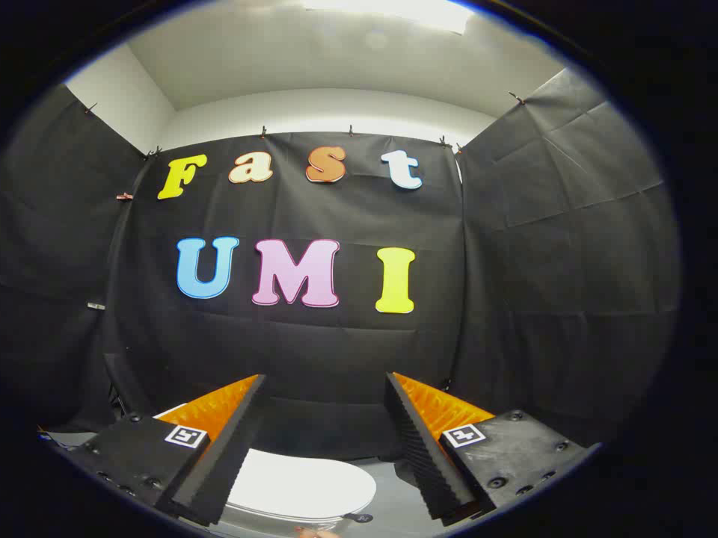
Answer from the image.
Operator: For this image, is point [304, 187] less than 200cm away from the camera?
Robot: Yes
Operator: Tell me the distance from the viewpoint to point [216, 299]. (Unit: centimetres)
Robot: 88.7cm
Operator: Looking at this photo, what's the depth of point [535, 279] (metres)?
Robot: 0.709m
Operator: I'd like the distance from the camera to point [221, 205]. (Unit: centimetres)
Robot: 99.8cm
